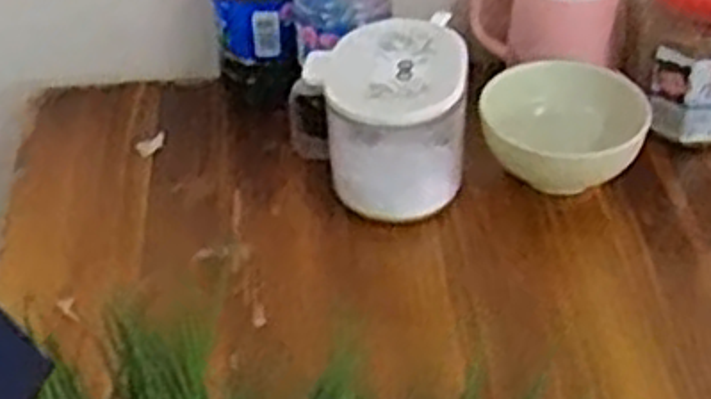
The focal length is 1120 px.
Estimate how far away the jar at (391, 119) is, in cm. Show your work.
Edges: (389, 17), (389, 224)
Physical size ≈ 14.2 cm
Apparent size = 224 - 17 = 207 px
Depth = focal length × physical size / apparent size = 1120 × 14.2 / 207 = 76.8 cm
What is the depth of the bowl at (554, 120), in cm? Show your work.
Edges: (480, 123), (651, 123)
Physical size ≈ 12.2 cm
Apparent size = 651 - 480 = 171 px
Depth = focal length × physical size / apparent size = 1120 × 12.2 / 171 = 79.9 cm
